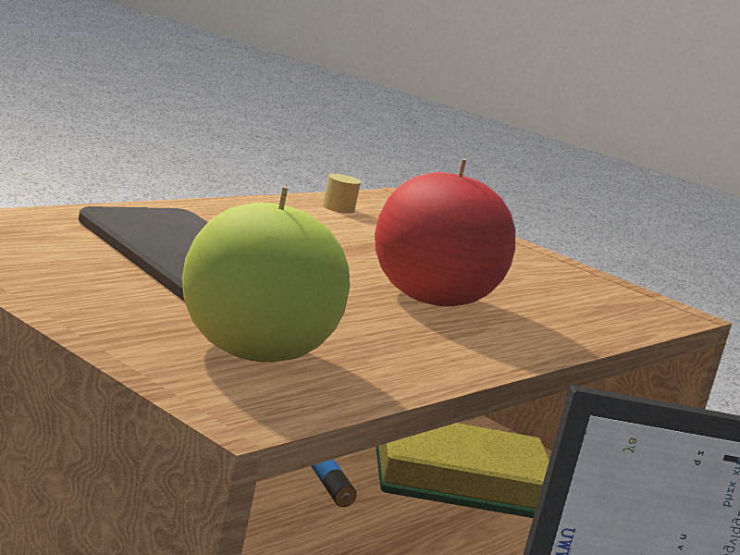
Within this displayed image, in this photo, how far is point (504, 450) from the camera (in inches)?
31.80

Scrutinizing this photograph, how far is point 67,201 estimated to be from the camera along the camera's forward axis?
7.375ft

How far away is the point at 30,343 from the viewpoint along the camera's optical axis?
55.6 centimetres

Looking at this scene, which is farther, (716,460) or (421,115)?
(421,115)

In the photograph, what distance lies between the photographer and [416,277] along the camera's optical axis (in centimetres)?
68.3

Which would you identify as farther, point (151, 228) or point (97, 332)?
point (151, 228)

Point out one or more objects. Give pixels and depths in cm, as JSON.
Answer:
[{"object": "sponge", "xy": [466, 468], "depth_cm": 77.1}]

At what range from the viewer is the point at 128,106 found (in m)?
3.175

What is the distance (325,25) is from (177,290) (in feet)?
13.467

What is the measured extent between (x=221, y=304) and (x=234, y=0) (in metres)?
4.466

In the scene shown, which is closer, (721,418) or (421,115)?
(721,418)

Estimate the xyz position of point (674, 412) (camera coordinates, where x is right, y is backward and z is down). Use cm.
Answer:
(12.3, -50.4, 5.4)

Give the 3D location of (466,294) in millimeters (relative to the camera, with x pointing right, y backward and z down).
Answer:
(53, -689, 9)

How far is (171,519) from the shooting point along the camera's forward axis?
19.81 inches

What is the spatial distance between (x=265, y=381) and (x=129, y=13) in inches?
182.20

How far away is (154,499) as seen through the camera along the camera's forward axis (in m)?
0.509

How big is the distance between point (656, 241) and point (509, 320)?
233.9cm

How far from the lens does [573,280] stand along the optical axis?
0.830 meters
